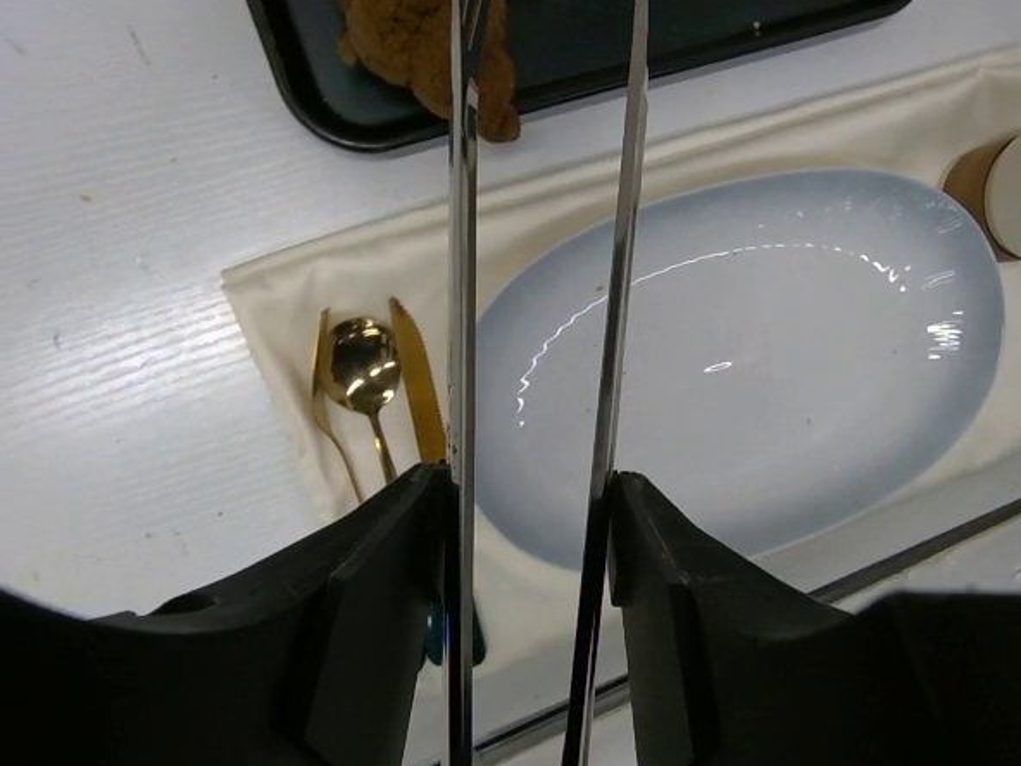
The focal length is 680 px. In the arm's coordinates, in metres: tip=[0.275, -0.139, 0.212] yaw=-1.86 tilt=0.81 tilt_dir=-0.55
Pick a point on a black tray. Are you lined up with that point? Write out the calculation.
Black tray: at (570, 31)
Where the gripper would land if lowered vertically: (436, 399)
Error right in the image ≈ 0.067 m
Error up in the image ≈ 0.182 m
Image right, in the arm's axes = (cos(yaw), sin(yaw)) = (cos(-1.86), sin(-1.86)) = (-0.285, -0.958)
Image up, in the arm's axes = (-sin(yaw), cos(yaw)) = (0.958, -0.285)
Move = error right * image right + error up * image up = 0.067 * (-0.285, -0.958) + 0.182 * (0.958, -0.285) = (0.155, -0.116) m
New position = tip + move = (0.275, -0.139) + (0.155, -0.116) = (0.430, -0.255) m
Length of the move = sqrt(0.155^2 + (-0.116)^2) = 0.194 m
Lined up (within 0.02 m)? 0.194 >= 0.02, so no
